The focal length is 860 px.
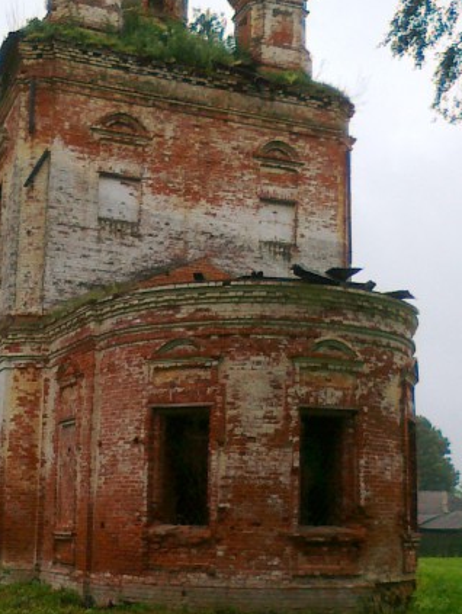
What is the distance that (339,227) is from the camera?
20.3 m

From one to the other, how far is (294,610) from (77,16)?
1322cm

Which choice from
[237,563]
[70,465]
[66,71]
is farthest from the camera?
[66,71]

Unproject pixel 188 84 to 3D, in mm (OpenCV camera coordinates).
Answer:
(-949, -4863, 19181)

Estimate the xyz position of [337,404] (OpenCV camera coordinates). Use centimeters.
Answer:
(160, 147, 1302)

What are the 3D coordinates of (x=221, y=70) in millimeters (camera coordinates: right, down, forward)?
(-221, -5265, 19543)

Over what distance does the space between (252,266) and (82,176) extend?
13.7 feet

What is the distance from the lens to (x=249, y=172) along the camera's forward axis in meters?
19.5

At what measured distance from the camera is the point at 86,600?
1332cm

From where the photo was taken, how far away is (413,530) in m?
14.4

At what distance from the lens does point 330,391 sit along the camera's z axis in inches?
511

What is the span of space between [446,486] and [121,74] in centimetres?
6451

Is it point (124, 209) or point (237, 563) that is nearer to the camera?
point (237, 563)

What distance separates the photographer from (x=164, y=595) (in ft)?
40.4

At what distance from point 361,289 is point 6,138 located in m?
9.60

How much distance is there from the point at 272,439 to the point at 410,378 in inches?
123

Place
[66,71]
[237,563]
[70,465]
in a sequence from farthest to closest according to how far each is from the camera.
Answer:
[66,71], [70,465], [237,563]

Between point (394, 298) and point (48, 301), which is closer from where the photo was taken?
point (394, 298)

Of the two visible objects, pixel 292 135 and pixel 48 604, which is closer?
pixel 48 604

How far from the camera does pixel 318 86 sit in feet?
67.5

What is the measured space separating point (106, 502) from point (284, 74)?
1143cm

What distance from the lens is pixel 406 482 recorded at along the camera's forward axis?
46.4 feet

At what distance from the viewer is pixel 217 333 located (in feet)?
42.6
